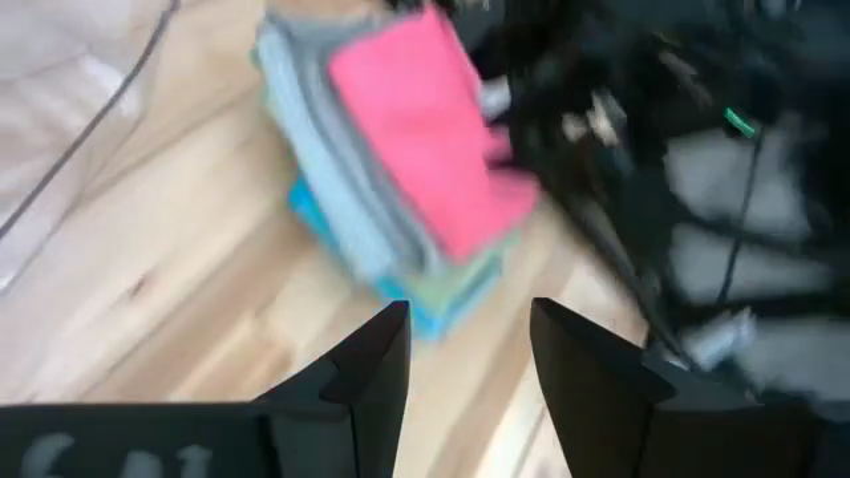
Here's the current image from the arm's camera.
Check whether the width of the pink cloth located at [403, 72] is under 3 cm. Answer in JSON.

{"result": false}

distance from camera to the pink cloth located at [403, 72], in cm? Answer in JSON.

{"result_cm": 27.9}

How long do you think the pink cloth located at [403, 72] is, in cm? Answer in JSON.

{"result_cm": 15.4}

